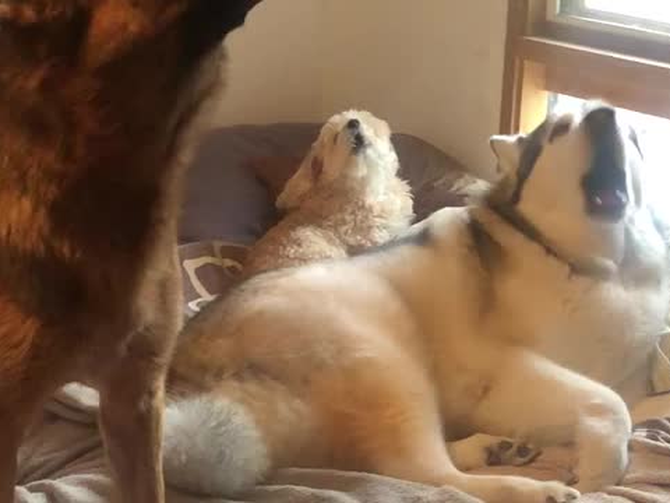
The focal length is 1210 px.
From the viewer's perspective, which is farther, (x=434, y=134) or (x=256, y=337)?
(x=434, y=134)

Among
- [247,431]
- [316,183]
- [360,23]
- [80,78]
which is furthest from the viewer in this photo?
[360,23]

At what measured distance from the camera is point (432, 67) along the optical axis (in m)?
3.09

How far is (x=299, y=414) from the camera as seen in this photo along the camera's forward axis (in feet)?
6.31

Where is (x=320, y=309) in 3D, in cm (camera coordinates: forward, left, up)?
(205, 2, -10)

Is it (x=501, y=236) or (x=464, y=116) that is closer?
(x=501, y=236)

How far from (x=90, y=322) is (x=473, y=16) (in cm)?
180

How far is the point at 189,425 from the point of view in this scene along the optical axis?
181 cm

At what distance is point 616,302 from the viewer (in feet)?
6.90

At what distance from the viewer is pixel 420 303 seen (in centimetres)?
212

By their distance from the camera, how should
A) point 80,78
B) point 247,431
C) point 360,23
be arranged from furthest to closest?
point 360,23 > point 247,431 > point 80,78

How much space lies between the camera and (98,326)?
1.34 meters

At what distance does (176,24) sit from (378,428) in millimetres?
925

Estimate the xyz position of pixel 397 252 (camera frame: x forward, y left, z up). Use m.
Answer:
(2.22, -0.11, 0.00)

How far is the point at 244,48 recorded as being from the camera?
3.23 metres

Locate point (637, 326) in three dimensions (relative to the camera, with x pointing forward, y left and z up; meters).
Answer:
(2.10, -0.53, -0.13)

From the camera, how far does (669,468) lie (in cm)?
186

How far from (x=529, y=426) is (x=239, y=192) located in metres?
1.10

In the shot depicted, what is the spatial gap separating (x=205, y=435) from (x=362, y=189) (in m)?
0.94

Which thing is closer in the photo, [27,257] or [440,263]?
[27,257]

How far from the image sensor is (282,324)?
6.62ft

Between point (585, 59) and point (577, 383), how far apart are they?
884mm

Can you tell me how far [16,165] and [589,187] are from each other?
3.80ft
